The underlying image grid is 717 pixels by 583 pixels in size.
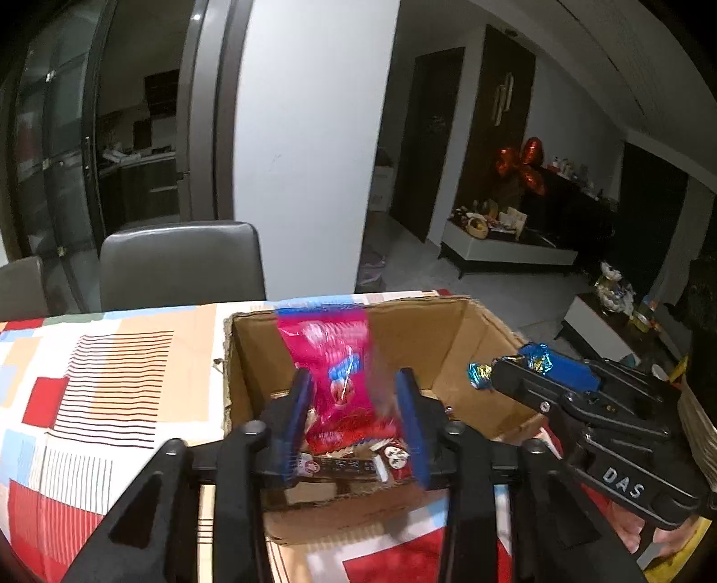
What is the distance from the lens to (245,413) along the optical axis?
7.19 inches

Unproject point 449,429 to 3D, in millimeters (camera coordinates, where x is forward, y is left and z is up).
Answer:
(73, -27, -41)

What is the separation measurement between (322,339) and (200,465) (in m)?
0.07

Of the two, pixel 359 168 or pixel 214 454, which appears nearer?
pixel 214 454

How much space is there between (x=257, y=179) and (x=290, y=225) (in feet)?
0.86

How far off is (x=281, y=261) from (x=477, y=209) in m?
1.86

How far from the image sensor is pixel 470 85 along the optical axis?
1.75 meters

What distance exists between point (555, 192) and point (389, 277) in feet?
7.12

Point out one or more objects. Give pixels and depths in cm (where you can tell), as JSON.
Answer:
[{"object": "pink snack bag", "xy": [335, 359], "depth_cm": 11.8}, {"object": "open cardboard box", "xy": [430, 346], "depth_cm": 28.9}, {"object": "tablecloth", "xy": [109, 382]}]

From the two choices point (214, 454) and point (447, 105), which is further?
point (447, 105)

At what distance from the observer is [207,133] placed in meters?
0.92

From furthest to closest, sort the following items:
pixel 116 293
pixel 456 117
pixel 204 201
pixel 456 117
pixel 204 201
pixel 116 293

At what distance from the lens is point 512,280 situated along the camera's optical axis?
7.930ft

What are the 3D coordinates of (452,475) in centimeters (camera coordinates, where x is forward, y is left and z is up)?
(6.0, -2.6, -4.9)

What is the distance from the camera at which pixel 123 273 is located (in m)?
0.41

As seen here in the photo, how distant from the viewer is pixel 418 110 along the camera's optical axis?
2.60m

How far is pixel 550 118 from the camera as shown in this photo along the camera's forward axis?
6.353ft

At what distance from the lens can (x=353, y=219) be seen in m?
1.27
